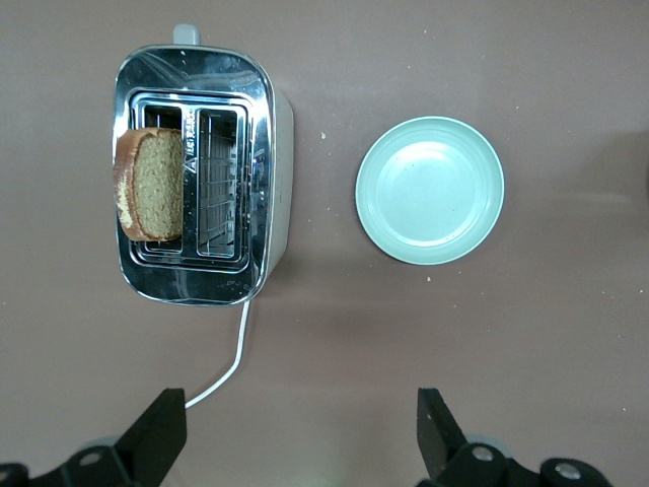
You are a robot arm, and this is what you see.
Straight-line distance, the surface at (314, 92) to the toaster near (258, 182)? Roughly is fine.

22 cm.

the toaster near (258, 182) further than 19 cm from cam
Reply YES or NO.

YES.

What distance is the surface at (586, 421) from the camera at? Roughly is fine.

61 cm.

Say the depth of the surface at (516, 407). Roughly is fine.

61 cm.

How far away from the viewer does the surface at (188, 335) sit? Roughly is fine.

60 cm.

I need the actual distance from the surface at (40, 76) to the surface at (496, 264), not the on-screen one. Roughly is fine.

69 cm.

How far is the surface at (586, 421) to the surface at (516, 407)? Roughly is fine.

11 cm.

